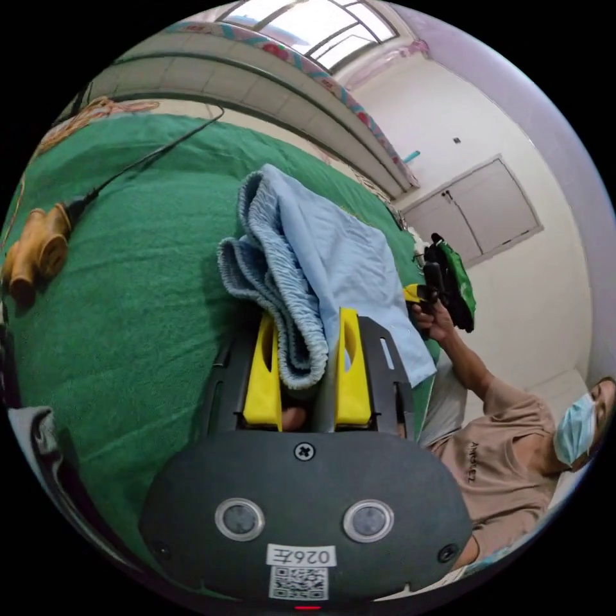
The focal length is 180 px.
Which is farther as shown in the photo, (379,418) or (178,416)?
(178,416)

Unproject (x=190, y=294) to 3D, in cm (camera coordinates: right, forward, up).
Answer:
(-12.0, 15.6, 1.9)

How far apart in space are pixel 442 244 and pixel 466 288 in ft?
1.10

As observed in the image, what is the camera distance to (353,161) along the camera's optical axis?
1.44 metres

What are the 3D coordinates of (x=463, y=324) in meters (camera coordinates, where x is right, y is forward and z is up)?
(0.949, 0.872, -0.069)

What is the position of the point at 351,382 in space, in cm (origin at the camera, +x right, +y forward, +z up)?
(1.9, 7.5, -3.1)

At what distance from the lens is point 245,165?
274mm

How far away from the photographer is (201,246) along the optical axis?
178 mm

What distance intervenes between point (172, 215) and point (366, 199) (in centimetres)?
76.9

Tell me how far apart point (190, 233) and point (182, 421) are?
0.651 feet

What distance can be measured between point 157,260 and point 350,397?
0.683 ft

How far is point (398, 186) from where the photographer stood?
7.121 feet

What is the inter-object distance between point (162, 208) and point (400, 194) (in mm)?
3388

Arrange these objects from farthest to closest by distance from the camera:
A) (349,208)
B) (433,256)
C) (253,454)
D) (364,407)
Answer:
1. (433,256)
2. (349,208)
3. (364,407)
4. (253,454)

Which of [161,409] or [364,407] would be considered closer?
[364,407]

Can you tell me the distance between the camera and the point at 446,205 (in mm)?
2003

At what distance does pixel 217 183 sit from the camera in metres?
0.23

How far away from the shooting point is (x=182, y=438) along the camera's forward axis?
109 millimetres

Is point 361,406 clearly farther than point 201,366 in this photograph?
No

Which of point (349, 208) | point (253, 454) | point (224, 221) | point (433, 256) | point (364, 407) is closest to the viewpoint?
point (253, 454)

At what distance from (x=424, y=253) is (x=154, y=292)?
128.2 centimetres

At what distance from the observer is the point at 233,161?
0.833 ft

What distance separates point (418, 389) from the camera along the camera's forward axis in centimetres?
38.8
